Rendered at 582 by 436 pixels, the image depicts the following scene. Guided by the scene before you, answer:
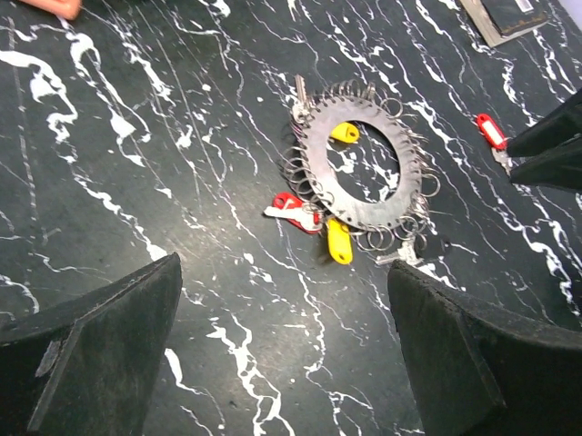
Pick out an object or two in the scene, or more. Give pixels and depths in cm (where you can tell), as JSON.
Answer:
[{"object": "yellow key", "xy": [338, 243], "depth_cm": 30.1}, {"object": "silver toothed ring", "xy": [314, 169]}, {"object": "separate red key", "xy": [491, 133], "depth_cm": 41.8}]

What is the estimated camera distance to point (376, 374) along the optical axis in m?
0.302

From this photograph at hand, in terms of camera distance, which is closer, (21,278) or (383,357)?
(21,278)

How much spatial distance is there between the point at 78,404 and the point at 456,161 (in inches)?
16.13

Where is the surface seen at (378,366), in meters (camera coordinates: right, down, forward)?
(0.081, 0.125, 0.304)

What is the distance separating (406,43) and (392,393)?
377 millimetres

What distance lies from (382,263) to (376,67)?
215 millimetres

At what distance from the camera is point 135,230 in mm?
263

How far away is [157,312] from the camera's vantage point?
0.122m

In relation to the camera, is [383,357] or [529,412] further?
[383,357]

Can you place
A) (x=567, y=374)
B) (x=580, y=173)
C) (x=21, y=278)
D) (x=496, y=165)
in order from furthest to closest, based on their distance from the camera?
1. (x=496, y=165)
2. (x=580, y=173)
3. (x=21, y=278)
4. (x=567, y=374)

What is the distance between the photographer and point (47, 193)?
24.8 centimetres

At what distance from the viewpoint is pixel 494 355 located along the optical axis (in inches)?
2.83

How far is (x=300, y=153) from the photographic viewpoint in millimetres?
317

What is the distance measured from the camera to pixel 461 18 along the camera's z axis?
46.1 centimetres

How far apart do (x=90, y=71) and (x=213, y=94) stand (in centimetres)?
9.7

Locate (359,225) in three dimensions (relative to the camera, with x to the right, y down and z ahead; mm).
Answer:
(68, 5, 324)

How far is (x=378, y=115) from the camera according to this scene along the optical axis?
14.38 inches
